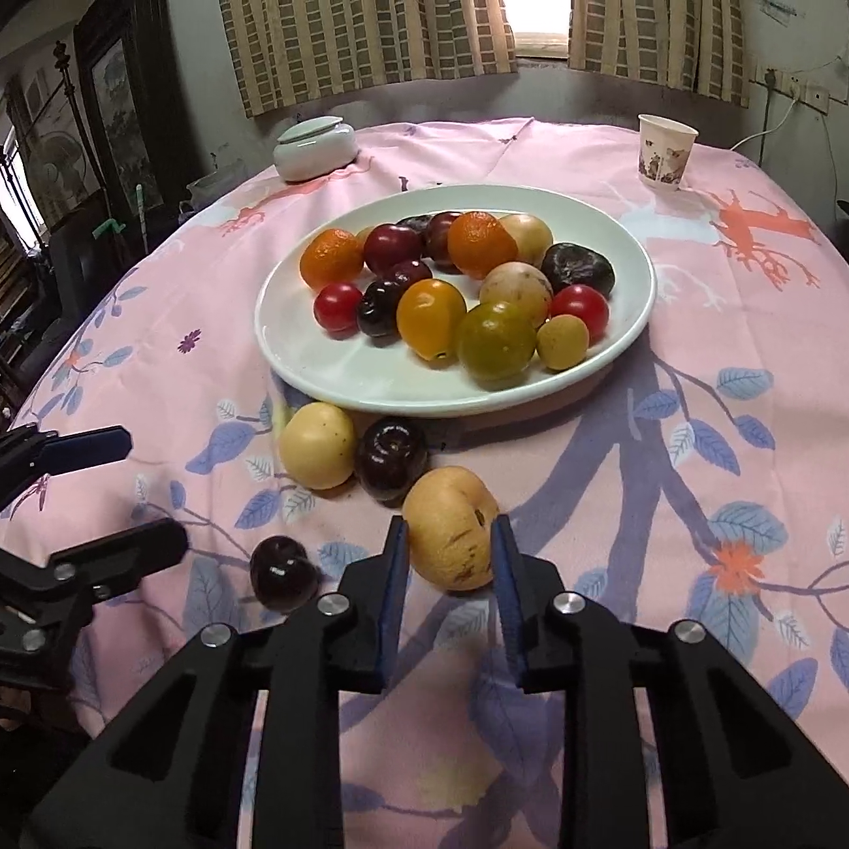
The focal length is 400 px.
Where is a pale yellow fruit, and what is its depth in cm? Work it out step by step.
Location: (448, 511)
Opposite edges: (442, 588), (455, 467)
Span in pixels = √((455 - 442)² + (588 - 467)²) = 122 px
Actual span ≈ 4.4 cm
Distance from the camera = focal length × actual span / span in pixels = 400 × 4.4 / 122 = 14.4 cm
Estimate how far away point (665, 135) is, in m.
0.305
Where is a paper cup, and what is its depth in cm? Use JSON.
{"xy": [666, 142], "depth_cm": 31.2}
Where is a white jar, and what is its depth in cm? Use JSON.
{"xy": [318, 145], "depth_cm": 46.8}
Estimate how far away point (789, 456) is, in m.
0.154
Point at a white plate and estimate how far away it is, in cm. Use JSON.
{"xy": [351, 373], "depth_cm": 22.0}
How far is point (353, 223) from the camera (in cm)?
29.8
